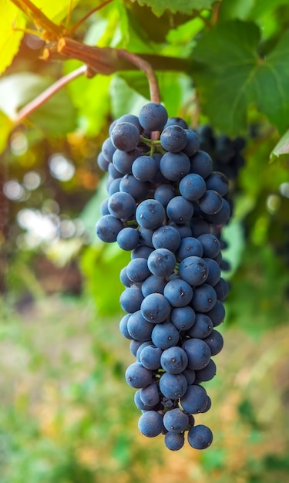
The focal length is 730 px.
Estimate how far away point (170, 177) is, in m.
0.374
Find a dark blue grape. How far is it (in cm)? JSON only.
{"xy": [196, 353], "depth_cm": 35.1}
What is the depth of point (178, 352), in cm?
34.7
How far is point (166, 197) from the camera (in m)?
0.376
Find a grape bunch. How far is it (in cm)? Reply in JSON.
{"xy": [167, 266], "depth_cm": 35.5}
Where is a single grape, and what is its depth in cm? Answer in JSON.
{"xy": [125, 136], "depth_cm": 37.4}
